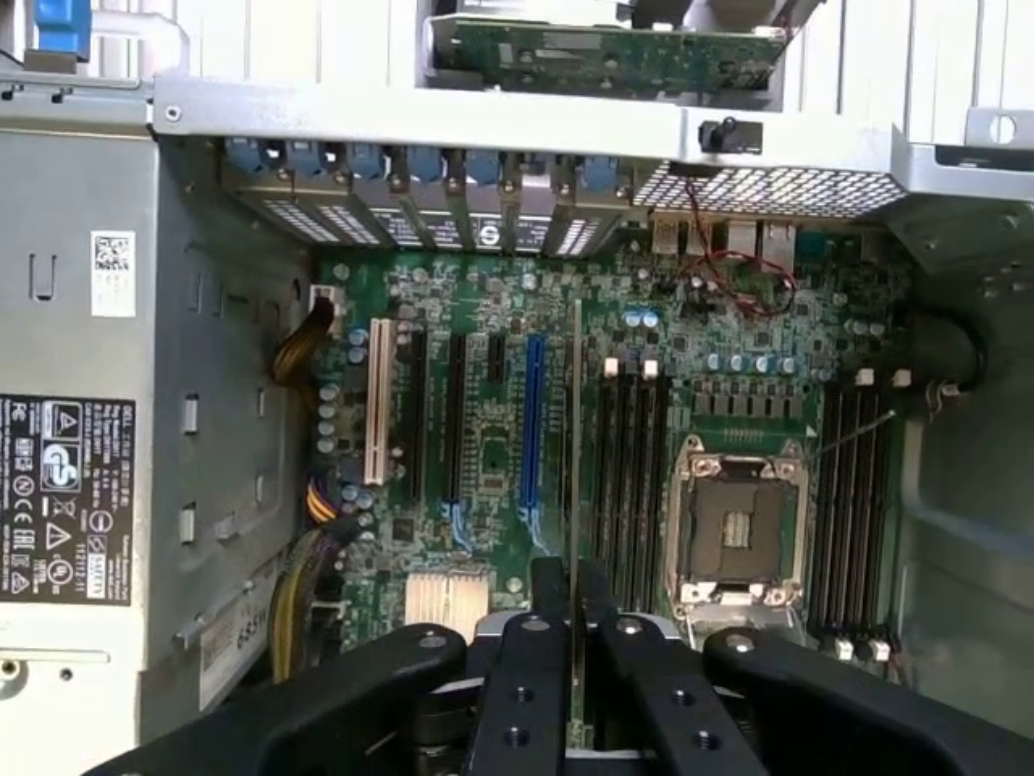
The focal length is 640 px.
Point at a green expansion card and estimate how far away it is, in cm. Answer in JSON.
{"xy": [519, 55], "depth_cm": 30.4}
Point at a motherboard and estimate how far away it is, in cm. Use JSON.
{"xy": [630, 408], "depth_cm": 34.2}
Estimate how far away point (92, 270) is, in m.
0.192
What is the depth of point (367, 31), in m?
0.352
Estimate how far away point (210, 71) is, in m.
0.350
